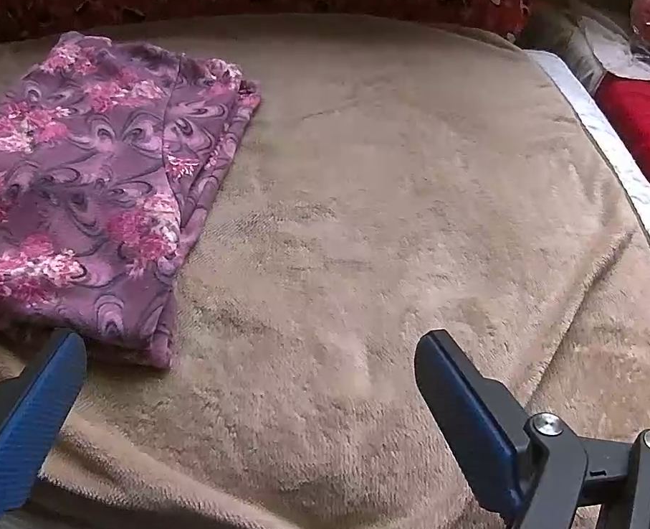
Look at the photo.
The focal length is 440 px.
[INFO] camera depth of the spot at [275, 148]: 13.0 inches
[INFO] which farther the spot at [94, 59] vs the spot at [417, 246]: the spot at [94, 59]
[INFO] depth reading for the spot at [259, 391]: 8.7 inches
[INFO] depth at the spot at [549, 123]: 14.2 inches
